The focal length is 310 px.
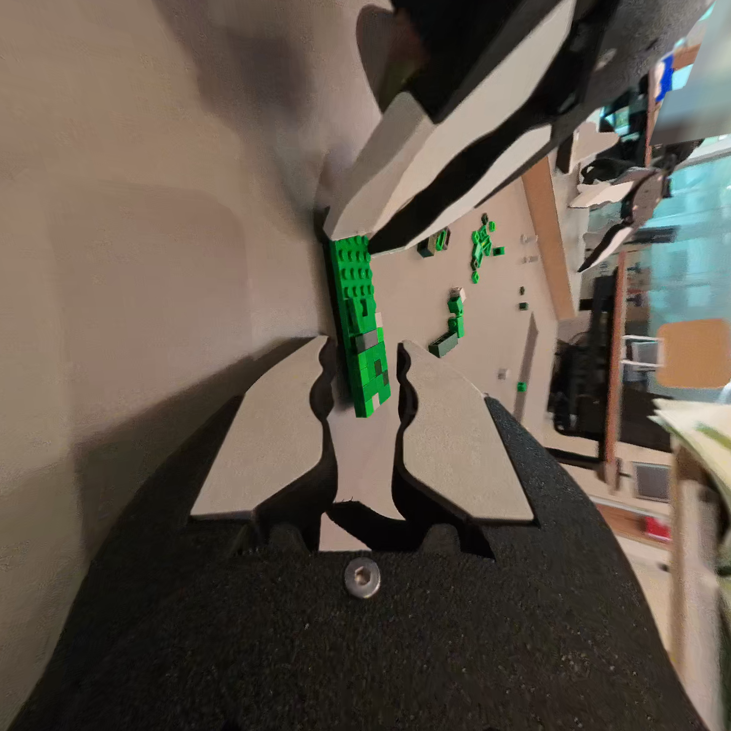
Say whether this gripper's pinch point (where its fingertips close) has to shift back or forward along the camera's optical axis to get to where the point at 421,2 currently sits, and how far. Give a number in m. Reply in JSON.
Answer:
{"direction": "back", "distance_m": 0.058}

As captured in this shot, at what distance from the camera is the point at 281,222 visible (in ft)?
0.412

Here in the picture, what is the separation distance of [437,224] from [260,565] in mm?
149

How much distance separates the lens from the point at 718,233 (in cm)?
353.2

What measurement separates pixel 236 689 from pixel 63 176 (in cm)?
11.4

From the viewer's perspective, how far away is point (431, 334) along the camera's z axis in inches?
8.78

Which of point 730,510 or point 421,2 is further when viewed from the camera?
point 730,510

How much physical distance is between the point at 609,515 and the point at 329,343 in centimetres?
248.9

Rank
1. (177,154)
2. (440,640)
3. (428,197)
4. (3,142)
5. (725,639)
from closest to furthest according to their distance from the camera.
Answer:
(440,640) < (3,142) < (177,154) < (428,197) < (725,639)

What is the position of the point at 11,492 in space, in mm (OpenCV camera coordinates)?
(-83, 30, 72)

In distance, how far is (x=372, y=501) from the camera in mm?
178

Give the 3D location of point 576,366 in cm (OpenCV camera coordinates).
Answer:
(124.2, 0.3, 180.1)

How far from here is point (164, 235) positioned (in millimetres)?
94

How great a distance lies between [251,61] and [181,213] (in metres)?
0.068

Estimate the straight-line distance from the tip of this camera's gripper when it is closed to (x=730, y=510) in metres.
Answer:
0.335

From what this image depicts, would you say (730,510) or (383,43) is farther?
(730,510)

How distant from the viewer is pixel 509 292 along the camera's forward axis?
35.9cm

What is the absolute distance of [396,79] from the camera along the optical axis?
0.098 metres

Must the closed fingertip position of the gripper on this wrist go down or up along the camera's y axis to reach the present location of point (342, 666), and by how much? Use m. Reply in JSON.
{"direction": "down", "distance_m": 0.049}

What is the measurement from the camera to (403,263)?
19.3 cm

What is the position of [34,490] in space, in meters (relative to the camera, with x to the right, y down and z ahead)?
(-0.081, 0.031, 0.075)

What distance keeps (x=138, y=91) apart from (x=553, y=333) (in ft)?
2.057

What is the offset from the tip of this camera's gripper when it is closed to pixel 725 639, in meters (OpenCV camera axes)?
(0.284, 0.226, 0.099)

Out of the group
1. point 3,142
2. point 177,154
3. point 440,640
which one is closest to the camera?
point 440,640

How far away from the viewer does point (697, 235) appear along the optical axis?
144.00 inches

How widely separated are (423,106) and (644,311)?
4927mm

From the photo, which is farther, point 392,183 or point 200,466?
point 392,183
